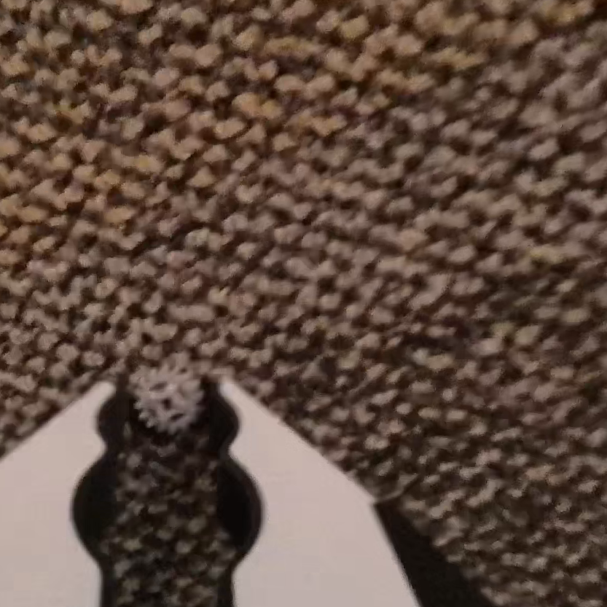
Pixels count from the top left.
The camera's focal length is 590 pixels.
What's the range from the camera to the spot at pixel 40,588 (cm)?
About 6.5 centimetres.
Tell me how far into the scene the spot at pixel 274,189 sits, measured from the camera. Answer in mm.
About 153 millimetres.
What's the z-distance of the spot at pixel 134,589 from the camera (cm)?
About 15.4 centimetres.
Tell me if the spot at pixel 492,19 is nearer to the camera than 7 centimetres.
No.
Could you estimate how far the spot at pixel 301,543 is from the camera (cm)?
About 8.2 centimetres.
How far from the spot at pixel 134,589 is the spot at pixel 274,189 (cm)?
About 11.7 centimetres.
